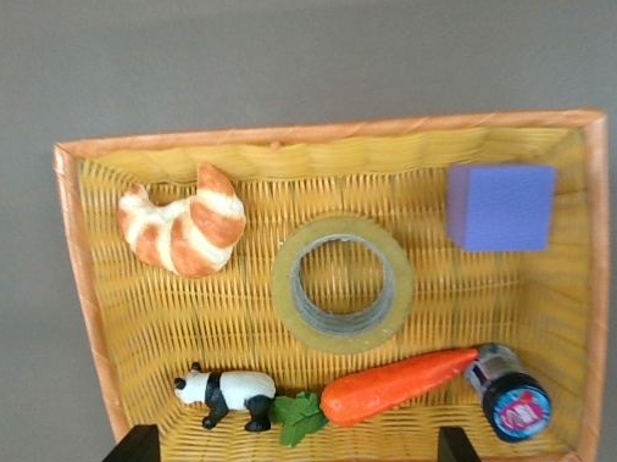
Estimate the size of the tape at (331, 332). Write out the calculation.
True size ≈ 10.9 cm
Edges: (272, 284), (412, 284)
Apparent size = 412 - 272 = 140 px
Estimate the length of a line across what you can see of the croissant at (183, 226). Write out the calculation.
True size ≈ 9.6 cm
Edges: (128, 244), (243, 207)
Apparent size = √((243 - 128)² + (244 - 207)²) = 121 px
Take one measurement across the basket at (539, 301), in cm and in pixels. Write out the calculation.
True size ≈ 39.5 cm
Edges: (83, 310), (607, 287)
Apparent size = √((607 - 83)² + (310 - 287)²) = 525 px
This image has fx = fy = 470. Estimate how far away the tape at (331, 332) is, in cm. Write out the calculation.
Distance from the camera = focal length × true size / apparent size = 470 × 10.9 / 140 = 36.6 cm
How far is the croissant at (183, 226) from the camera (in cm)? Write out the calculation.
Distance from the camera = focal length × true size / apparent size = 470 × 9.6 / 121 = 37.3 cm
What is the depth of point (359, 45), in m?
0.377
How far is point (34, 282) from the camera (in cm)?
42.5
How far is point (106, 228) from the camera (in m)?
0.375
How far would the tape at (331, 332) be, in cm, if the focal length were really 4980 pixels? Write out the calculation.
Distance from the camera = focal length × true size / apparent size = 4980 × 10.9 / 140 = 387.7 cm
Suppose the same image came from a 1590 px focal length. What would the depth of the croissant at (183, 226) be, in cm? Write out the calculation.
Distance from the camera = focal length × true size / apparent size = 1590 × 9.6 / 121 = 126.1 cm
